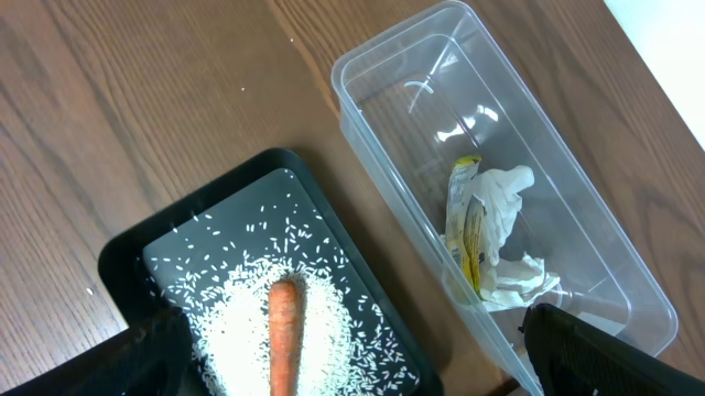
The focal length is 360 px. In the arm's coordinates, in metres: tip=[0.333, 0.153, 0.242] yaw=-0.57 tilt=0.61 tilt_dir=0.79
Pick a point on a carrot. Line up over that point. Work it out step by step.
Carrot: at (284, 315)
Spot straight below the gripper: (314, 270)
Gap right in the picture ~ -0.026 m
Gap up in the picture ~ -0.038 m
Picture right, in the arm's axes = (cos(yaw), sin(yaw)) = (cos(-0.57), sin(-0.57)) = (0.842, -0.540)
Picture up, in the arm's axes = (-sin(yaw), cos(yaw)) = (0.540, 0.842)
Move = gap right * picture right + gap up * picture up = -0.026 * (0.842, -0.540) + (-0.038) * (0.540, 0.842) = (-0.042, -0.018) m
New position = tip + move = (0.333, 0.153) + (-0.042, -0.018) = (0.291, 0.135) m
Length of the move = sqrt((-0.042)**2 + (-0.018)**2) = 0.046 m
Already lined up (within 0.02 m)? 0.046 >= 0.02, so no
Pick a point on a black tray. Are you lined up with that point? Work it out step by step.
Black tray: at (133, 278)
Spot straight below the gripper: (314, 270)
Gap right in the picture ~ -0.161 m
Gap up in the picture ~ -0.010 m
Picture right, in the arm's axes = (cos(yaw), sin(yaw)) = (cos(-0.57), sin(-0.57)) = (0.842, -0.540)
Picture up, in the arm's axes = (-sin(yaw), cos(yaw)) = (0.540, 0.842)
Move = gap right * picture right + gap up * picture up = -0.161 * (0.842, -0.540) + (-0.010) * (0.540, 0.842) = (-0.141, 0.079) m
New position = tip + move = (0.333, 0.153) + (-0.141, 0.079) = (0.192, 0.232) m
Length of the move = sqrt((-0.141)**2 + 0.079**2) = 0.162 m
Lined up (within 0.02 m)? 0.162 >= 0.02, so no
